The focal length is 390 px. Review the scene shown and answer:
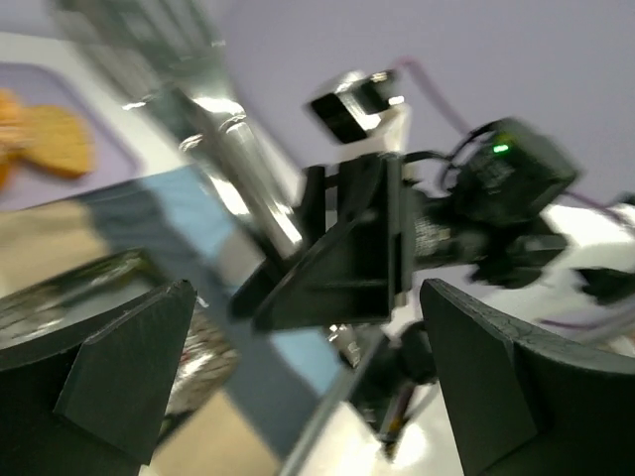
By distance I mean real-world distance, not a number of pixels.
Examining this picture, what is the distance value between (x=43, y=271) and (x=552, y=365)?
18.30 inches

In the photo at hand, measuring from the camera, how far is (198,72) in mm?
181

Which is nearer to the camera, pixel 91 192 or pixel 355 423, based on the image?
pixel 91 192

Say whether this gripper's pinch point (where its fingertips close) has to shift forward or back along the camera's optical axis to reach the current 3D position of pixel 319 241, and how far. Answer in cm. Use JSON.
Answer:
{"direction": "forward", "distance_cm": 7.5}

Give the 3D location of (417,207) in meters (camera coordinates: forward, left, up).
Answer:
(0.262, -0.065, 0.024)

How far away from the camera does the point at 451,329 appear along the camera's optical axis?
0.390 ft

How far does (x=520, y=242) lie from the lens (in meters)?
0.307

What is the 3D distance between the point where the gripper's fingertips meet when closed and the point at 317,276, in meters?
0.070

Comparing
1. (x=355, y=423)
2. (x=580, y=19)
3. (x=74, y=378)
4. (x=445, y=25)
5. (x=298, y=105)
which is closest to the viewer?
(x=74, y=378)

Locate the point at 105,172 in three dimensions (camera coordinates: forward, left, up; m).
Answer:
(0.527, 0.294, 0.098)

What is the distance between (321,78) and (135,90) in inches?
27.66

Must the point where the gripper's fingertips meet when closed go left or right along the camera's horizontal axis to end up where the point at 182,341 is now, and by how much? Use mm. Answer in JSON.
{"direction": "left", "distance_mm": 44}

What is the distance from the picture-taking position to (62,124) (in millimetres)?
497

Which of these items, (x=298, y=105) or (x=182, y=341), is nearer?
(x=182, y=341)

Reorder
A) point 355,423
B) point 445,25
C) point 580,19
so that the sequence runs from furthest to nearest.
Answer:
1. point 445,25
2. point 580,19
3. point 355,423

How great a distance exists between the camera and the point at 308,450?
47.5cm

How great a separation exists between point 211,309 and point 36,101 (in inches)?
14.64

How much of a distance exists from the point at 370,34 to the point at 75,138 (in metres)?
0.561

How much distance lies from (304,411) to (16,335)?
0.329 metres

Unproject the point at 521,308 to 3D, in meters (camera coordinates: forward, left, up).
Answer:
(0.511, -0.266, -0.087)

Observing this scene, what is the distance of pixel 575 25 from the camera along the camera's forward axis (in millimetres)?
614

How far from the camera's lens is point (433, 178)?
0.799m

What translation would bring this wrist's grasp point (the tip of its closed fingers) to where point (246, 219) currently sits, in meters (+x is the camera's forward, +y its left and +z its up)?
(0.073, 0.036, 0.030)

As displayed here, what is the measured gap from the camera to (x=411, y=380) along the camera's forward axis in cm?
58.2

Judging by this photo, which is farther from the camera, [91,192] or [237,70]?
[237,70]

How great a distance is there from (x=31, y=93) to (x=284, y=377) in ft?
1.694

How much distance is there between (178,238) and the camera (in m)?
0.542
